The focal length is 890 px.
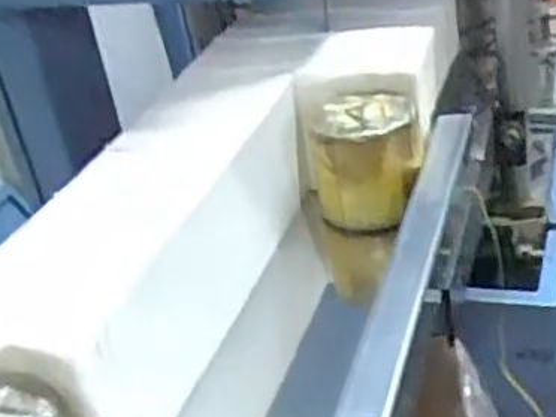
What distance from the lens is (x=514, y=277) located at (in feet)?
3.306

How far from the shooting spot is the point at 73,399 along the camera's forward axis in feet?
1.742

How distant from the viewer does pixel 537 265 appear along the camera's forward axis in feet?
3.401

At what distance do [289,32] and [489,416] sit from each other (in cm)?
44.0

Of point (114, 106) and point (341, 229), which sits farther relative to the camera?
point (114, 106)

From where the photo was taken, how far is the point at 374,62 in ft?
3.076

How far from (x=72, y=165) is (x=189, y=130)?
1.009 ft

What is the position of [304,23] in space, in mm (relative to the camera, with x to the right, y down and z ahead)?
(30, -194, 960)

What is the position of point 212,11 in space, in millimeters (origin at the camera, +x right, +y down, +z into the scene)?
(-62, -197, 929)

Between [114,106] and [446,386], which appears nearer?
[446,386]

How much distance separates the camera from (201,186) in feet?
2.526

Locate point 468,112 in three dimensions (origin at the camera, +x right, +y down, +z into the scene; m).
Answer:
(0.197, -0.099, 0.914)

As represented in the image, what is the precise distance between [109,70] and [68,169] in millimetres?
133

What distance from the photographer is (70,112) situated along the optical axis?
1034mm

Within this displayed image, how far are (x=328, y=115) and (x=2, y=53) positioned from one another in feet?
1.226

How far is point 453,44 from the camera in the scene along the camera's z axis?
41.23 inches

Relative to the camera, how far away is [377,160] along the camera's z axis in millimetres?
772

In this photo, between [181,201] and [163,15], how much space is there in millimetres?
264

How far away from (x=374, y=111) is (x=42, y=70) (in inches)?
15.73

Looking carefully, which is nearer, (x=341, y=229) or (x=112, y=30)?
(x=341, y=229)

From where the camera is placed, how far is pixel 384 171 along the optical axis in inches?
30.56
